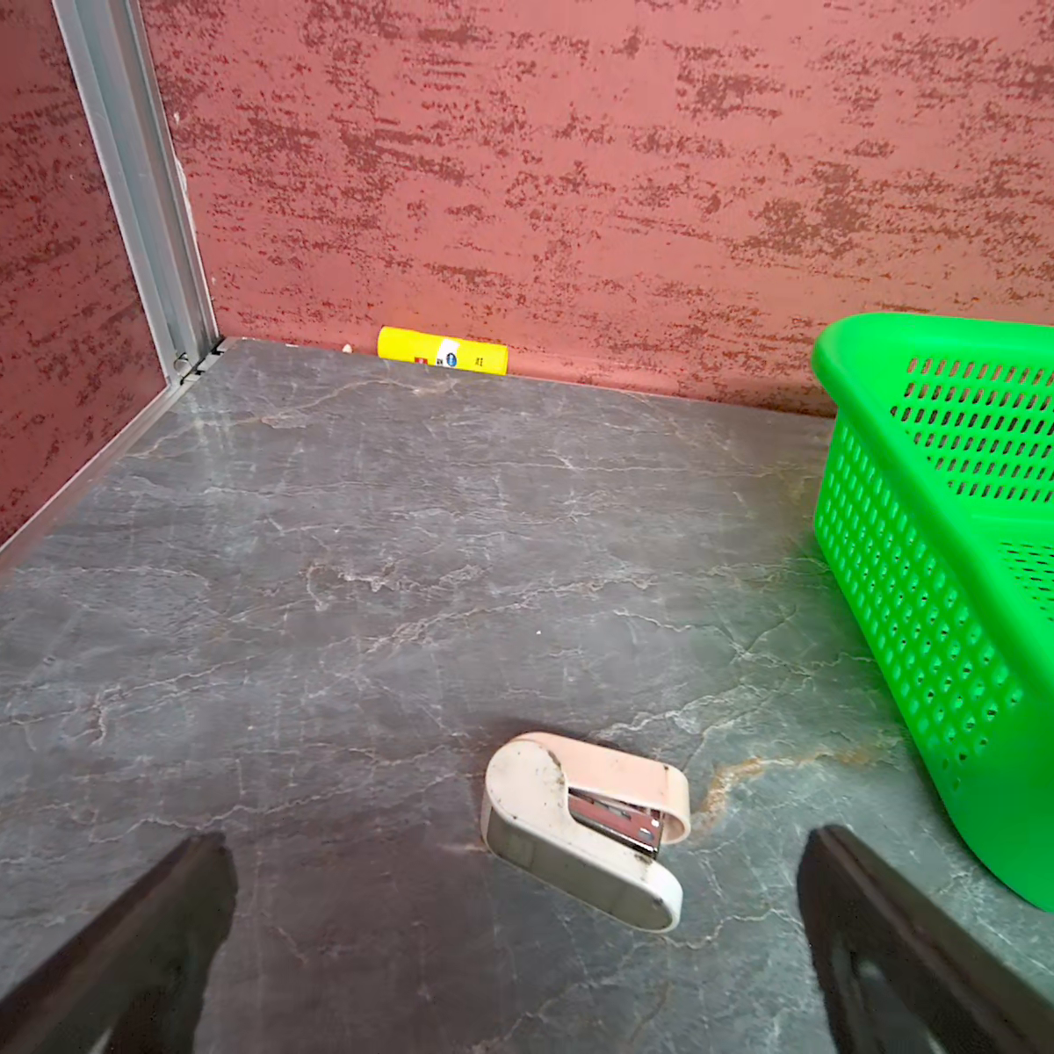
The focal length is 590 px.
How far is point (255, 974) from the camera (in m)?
0.165
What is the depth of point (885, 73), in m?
0.330
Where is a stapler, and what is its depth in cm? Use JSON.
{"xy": [583, 806], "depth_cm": 18.5}
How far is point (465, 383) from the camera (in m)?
0.410
